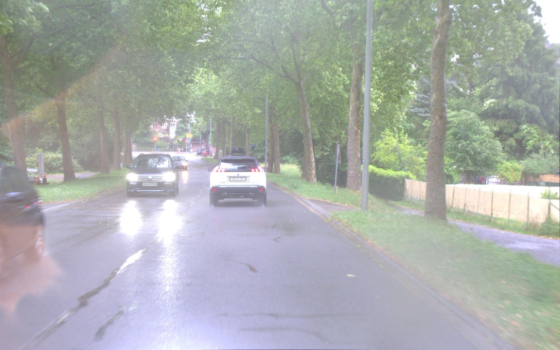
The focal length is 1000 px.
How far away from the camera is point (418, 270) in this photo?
13105 mm

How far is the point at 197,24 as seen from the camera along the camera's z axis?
49.4 meters

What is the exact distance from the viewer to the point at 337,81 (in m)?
48.9

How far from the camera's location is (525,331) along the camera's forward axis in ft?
27.4

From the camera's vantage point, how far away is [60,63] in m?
48.5

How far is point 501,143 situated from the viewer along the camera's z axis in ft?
239

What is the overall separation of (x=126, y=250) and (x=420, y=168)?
58.3 meters

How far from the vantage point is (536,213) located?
37.9 m

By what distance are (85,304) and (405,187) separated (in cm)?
5347

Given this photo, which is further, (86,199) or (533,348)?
(86,199)

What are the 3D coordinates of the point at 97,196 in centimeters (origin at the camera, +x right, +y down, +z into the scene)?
(-650, 88, 3592)

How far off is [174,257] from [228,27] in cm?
3830

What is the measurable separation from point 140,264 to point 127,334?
5624 millimetres

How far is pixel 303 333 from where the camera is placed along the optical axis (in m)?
8.69

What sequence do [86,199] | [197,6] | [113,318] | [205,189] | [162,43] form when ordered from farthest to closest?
[162,43] → [197,6] → [86,199] → [205,189] → [113,318]

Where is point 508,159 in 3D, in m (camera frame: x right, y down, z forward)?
(16.48, -0.83, 71.60)

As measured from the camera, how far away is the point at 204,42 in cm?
5649

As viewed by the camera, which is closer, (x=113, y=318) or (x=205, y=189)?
(x=113, y=318)

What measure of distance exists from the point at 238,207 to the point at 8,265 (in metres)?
17.6

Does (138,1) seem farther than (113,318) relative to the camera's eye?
Yes

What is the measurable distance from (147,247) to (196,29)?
33.0 meters

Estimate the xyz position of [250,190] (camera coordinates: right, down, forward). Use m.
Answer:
(-0.81, 0.55, 29.66)

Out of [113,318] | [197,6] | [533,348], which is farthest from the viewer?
[197,6]
